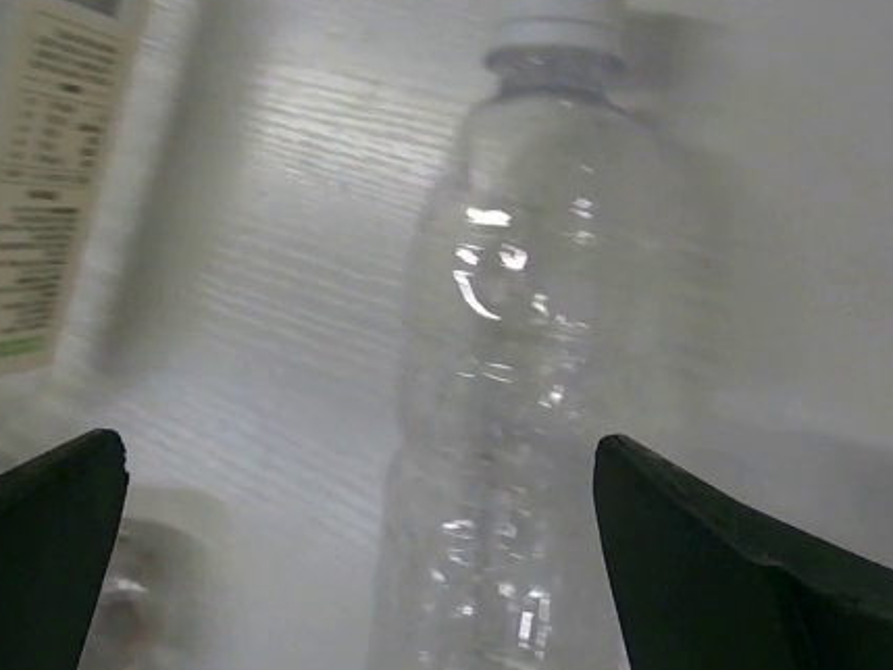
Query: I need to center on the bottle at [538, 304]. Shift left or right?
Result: Right.
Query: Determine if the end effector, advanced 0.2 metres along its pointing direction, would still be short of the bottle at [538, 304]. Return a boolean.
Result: False
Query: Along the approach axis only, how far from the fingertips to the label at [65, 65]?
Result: 0.125 metres.
